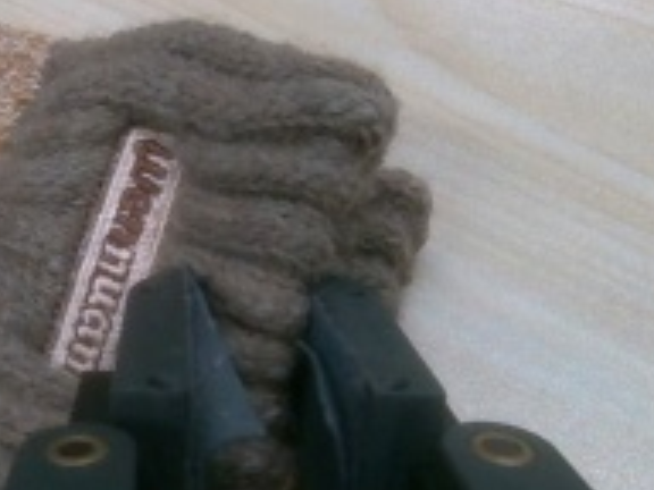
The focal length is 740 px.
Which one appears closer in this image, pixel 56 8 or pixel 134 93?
pixel 134 93

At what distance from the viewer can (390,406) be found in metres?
0.072

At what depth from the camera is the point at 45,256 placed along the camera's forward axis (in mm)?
93

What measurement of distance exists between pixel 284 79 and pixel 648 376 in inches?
3.17

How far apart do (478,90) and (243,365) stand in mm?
87

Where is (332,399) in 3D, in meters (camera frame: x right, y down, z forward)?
(0.000, 0.017, 0.080)

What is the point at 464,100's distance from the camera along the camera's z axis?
152 mm

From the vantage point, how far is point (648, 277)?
0.139 meters

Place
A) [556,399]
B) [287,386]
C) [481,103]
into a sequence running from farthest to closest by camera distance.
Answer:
[481,103], [556,399], [287,386]

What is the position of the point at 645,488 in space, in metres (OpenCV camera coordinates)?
(0.049, 0.038, 0.126)

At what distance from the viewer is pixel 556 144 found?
14.8 centimetres

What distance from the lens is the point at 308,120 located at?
0.092 metres

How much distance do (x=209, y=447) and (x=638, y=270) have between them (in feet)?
0.297

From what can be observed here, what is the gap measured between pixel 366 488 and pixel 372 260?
0.036 meters

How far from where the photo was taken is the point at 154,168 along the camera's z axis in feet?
0.318

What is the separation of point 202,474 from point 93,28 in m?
0.113

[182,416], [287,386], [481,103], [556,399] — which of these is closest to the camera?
[182,416]

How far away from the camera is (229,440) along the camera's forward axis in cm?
8.0

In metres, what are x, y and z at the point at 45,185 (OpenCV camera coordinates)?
(-0.039, -0.008, 0.098)

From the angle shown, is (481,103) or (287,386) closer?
(287,386)

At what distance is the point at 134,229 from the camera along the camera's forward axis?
95 millimetres

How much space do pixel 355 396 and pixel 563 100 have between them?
9.7cm

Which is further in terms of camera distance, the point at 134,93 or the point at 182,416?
the point at 134,93
